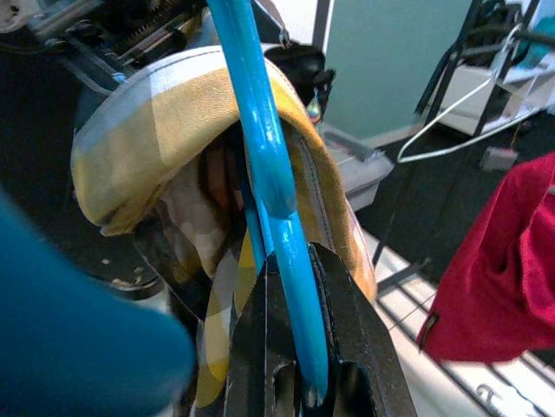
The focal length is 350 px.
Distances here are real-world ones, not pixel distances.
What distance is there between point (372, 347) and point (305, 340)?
0.013 m

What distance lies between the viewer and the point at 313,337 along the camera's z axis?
0.065 meters

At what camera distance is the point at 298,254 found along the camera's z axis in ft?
0.215

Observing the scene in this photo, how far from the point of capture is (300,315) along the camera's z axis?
65 millimetres

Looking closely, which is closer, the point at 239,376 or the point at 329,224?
the point at 239,376

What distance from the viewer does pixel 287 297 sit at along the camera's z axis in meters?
0.066

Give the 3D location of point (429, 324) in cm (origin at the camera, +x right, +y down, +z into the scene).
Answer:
(28.0, 22.4, 64.7)

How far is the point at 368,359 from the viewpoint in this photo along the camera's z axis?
6.4 centimetres

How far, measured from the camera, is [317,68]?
95.9 cm

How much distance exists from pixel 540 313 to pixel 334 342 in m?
0.543

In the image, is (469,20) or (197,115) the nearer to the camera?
(197,115)

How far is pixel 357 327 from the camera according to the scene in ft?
0.226

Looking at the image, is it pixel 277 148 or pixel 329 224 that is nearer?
pixel 277 148

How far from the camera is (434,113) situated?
72.0 cm

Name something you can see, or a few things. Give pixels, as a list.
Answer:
- blue hanger [268,175]

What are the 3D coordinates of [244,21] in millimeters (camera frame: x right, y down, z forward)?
(-6, -32, 61)

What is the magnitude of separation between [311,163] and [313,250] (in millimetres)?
29
